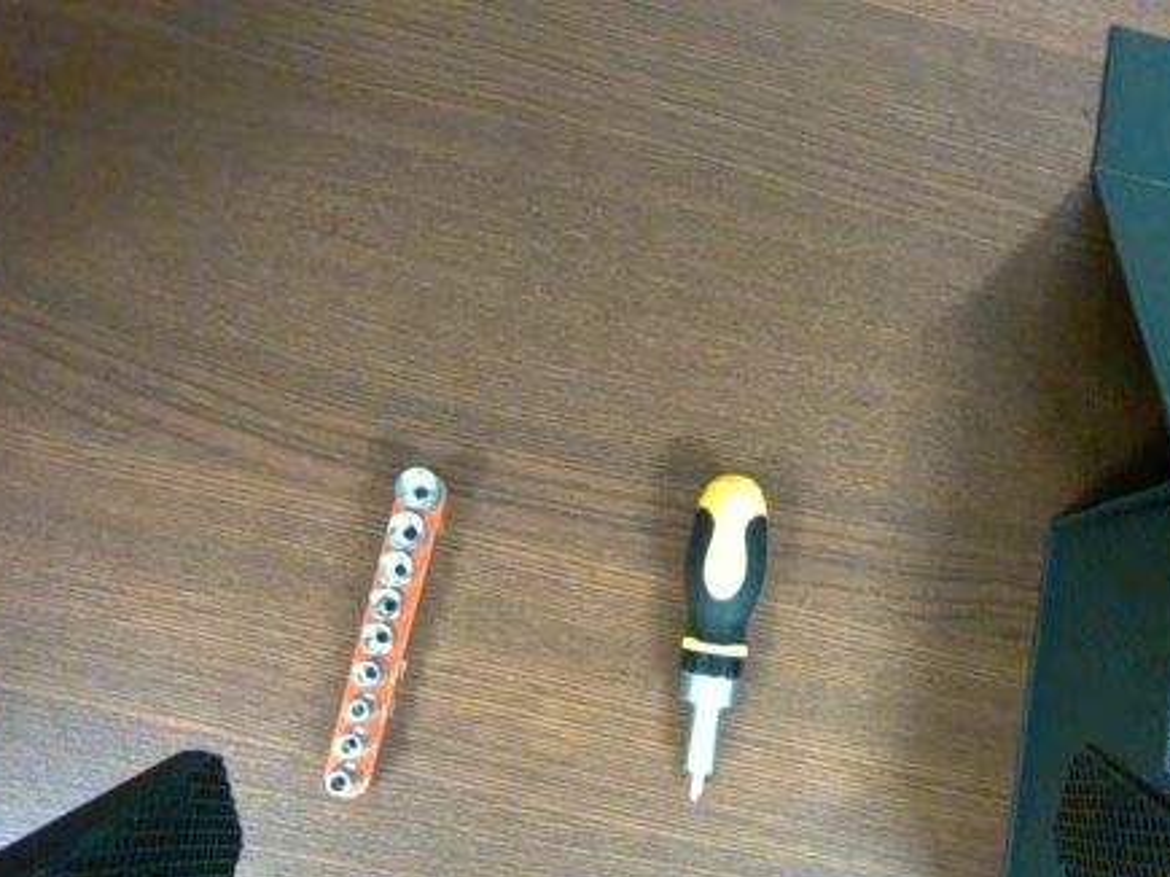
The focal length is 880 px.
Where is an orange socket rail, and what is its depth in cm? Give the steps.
Pixel: (420, 496)
Edges: (344, 798), (428, 472)
Span in pixels = √((428 - 344)² + (798 - 472)²) = 337 px
Actual span ≈ 11.8 cm
Depth = focal length · actual span / span in pixels = 880 · 11.8 / 337 = 30.8 cm
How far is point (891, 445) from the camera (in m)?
0.363
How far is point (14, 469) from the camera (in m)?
0.330
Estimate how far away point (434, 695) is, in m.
0.327
